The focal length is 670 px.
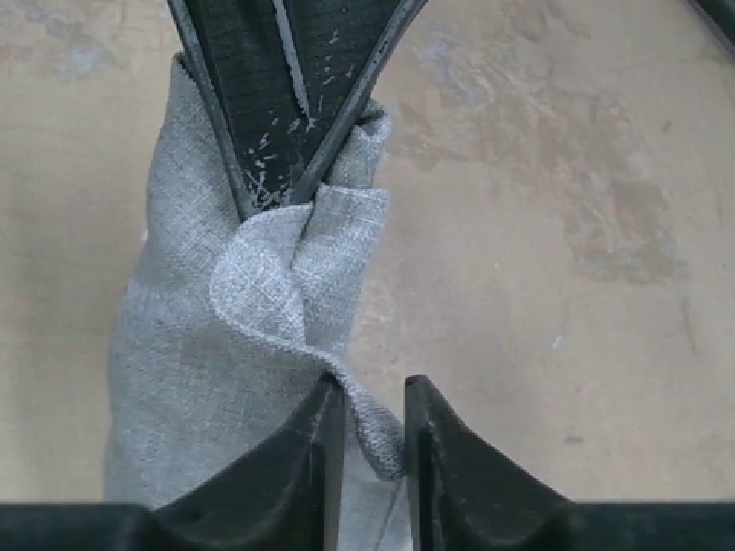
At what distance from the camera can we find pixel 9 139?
0.333 m

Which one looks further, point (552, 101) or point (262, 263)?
point (552, 101)

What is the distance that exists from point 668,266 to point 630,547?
405mm

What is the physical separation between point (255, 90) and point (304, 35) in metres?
0.018

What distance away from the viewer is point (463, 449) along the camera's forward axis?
97mm

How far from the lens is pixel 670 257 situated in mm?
402

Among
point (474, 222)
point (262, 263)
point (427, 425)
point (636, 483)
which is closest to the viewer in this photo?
point (427, 425)

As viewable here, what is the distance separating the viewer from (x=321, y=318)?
0.568ft

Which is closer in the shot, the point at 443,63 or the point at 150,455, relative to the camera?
the point at 150,455

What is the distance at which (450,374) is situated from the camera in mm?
333

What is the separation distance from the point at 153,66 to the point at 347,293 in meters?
0.254

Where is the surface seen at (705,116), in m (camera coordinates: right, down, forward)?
(0.236, -0.111, 0.464)

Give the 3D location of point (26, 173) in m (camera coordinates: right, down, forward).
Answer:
(-0.165, -0.049, 0.327)

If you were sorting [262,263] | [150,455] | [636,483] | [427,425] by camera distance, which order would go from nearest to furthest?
[427,425] < [262,263] < [150,455] < [636,483]

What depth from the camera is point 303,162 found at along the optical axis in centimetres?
17.2

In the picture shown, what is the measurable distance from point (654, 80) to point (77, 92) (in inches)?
14.66

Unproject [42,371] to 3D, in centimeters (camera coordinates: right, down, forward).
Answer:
(-14.2, 4.2, 28.9)

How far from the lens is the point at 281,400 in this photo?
16.0cm

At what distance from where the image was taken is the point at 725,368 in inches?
14.82

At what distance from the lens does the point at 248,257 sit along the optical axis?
0.156m

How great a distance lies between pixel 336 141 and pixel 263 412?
0.233ft

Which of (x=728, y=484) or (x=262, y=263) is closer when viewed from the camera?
(x=262, y=263)

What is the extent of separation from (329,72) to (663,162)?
33.9cm
